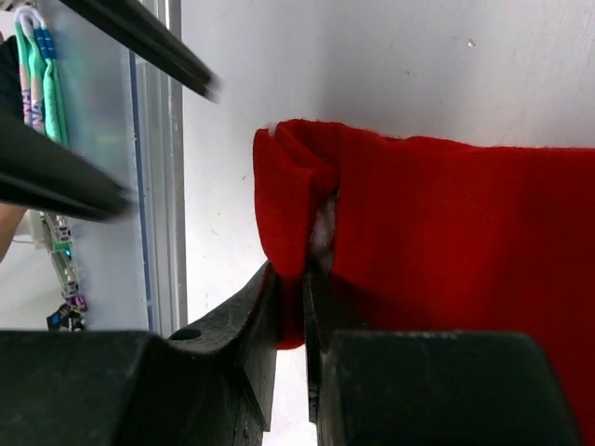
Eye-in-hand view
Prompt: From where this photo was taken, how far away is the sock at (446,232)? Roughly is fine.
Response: 10 cm

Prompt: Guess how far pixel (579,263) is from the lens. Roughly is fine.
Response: 8 cm

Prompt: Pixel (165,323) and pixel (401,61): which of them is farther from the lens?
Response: pixel (165,323)

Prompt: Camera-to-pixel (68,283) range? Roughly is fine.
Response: 73 cm

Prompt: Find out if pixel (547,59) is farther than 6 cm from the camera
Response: yes

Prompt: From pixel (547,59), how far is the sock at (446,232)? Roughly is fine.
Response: 5 cm

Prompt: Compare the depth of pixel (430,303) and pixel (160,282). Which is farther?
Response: pixel (160,282)

